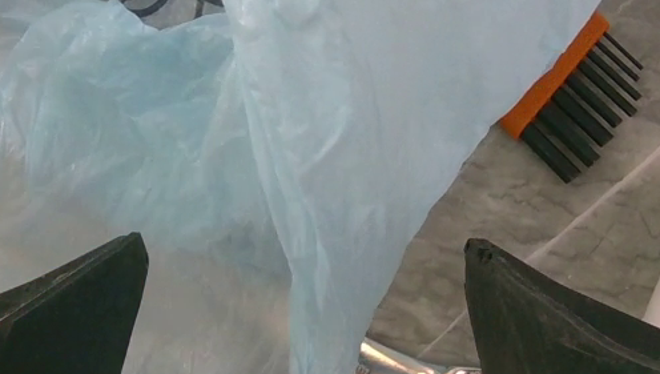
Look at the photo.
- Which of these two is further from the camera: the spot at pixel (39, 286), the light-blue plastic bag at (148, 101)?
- the light-blue plastic bag at (148, 101)
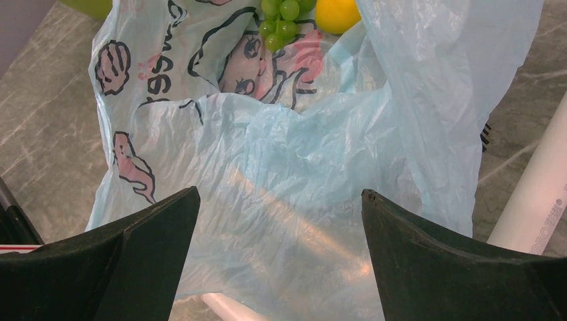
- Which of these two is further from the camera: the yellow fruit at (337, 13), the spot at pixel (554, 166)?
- the yellow fruit at (337, 13)
